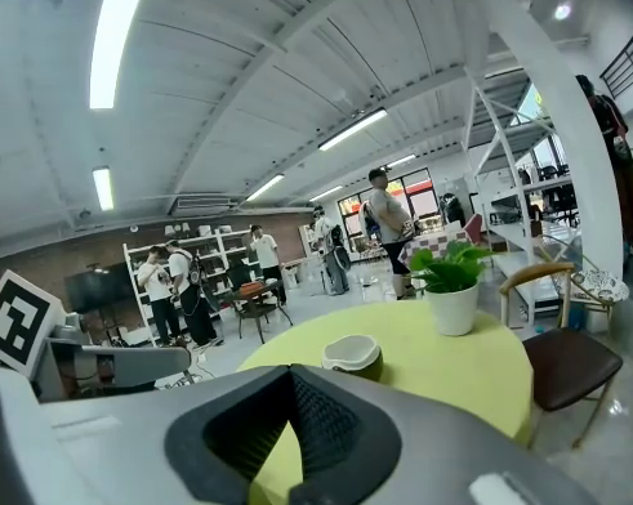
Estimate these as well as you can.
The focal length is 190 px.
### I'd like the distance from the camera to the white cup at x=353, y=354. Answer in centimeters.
Approximately 30.1 cm.

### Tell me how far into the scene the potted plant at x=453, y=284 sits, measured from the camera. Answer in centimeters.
The camera is 33.1 cm from the potted plant at x=453, y=284.

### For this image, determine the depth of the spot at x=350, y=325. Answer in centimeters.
Somewhere near 53.3 cm.

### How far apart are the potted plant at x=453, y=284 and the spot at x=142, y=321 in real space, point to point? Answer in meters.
About 4.379 m, straight-line.

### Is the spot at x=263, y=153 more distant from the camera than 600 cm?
no

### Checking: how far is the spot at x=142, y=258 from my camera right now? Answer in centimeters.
Roughly 278.1 cm from the viewpoint.

